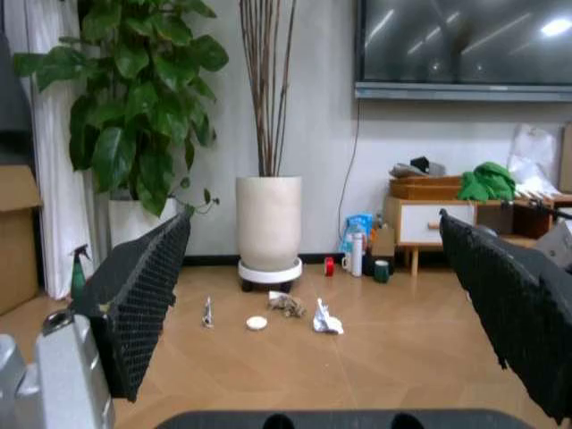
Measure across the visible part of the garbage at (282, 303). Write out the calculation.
Physical size ≈ 19.1 cm
Endpoints: (269, 298), (304, 312)
Apparent size = √((304 − 269)² + (312 − 298)²) = 38 px
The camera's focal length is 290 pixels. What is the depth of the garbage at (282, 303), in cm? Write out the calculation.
Depth = focal length × physical size ÷ apparent size = 290 × 19.1 ÷ 38 = 145.8 cm
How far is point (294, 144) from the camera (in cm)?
202.6
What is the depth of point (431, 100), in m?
2.029
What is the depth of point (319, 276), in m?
1.865
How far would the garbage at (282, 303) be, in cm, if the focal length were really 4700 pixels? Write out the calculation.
Depth = focal length × physical size ÷ apparent size = 4700 × 19.1 ÷ 38 = 2362.4 cm
